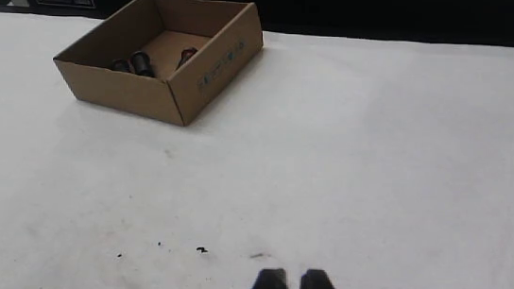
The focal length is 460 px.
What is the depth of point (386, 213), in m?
0.339
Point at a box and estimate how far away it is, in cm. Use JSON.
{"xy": [127, 88], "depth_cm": 44.3}
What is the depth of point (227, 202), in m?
0.371
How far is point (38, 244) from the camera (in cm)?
37.3
